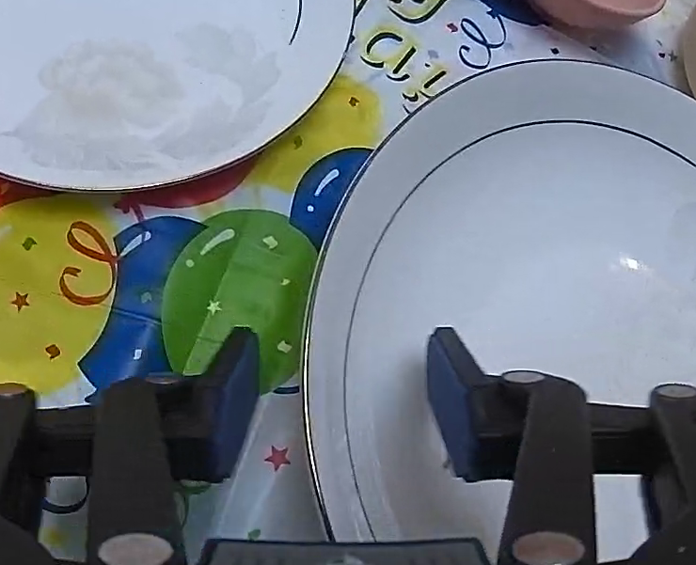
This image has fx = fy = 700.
From where the camera stands, is the point at [593, 204] or the point at [140, 420] closer?
The point at [140, 420].
Using depth, how far is the point at [483, 497] from the smaller plate seen at [112, 16]? Report lengths in centimetres.
Around 17.6 centimeters.
Let me know the depth of the smaller plate seen at [112, 16]. Report lengths in centimetres.
Around 20.0 centimeters.
The point at [336, 327] or the point at [649, 271]: which one is farther away from the camera?
The point at [649, 271].
Which is the far one, the point at [483, 497] or the point at [297, 175]?
The point at [297, 175].
i need the depth for the point at [407, 138]
Report lengths in centimetres.
Around 17.5 centimeters.
